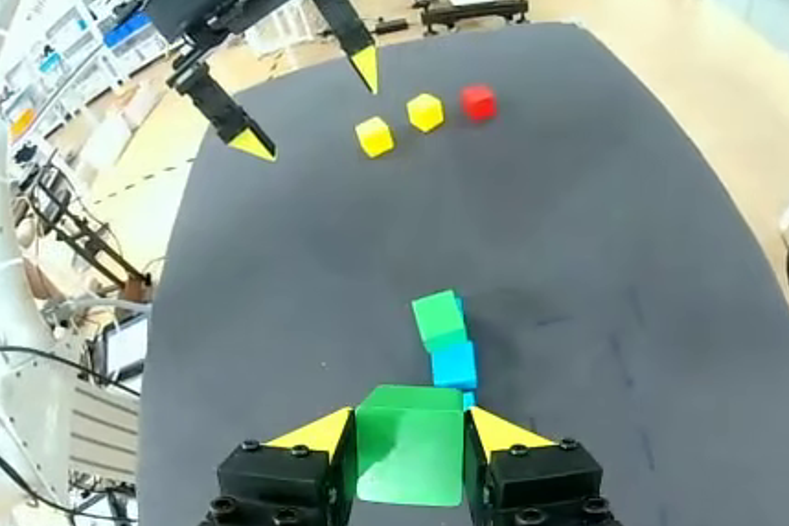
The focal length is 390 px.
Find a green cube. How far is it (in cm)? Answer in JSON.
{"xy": [438, 313], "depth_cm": 26.1}
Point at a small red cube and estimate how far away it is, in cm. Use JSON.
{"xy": [479, 102], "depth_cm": 42.5}
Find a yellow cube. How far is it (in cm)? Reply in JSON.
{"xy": [425, 111], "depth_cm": 42.7}
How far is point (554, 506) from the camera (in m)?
0.059
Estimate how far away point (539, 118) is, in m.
0.432
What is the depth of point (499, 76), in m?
0.490
